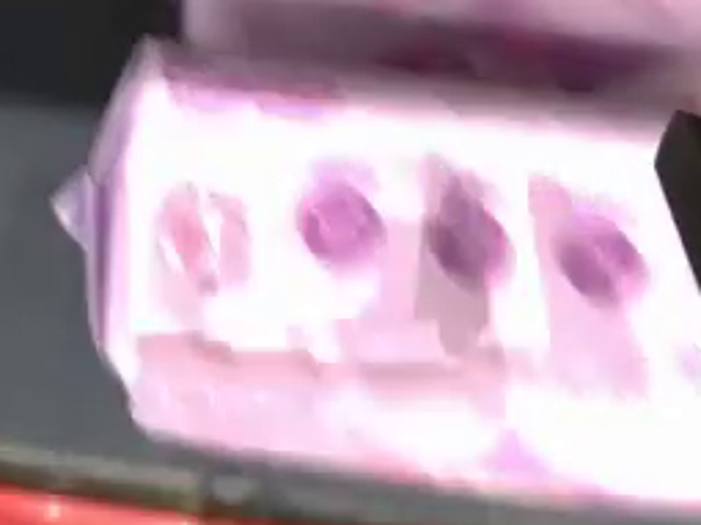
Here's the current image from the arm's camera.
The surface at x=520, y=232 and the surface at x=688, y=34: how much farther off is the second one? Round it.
That's about 2 in.
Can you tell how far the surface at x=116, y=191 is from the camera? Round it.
That's 8 in.
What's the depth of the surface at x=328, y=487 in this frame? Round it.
The surface at x=328, y=487 sits about 12 in away.
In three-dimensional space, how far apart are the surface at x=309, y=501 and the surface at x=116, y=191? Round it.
That's roughly 5 in.
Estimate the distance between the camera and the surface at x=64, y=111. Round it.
Close to 13 in.
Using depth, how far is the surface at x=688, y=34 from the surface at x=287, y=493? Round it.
The distance is about 7 in.
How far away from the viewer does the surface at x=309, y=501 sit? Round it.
I'd estimate 12 in.
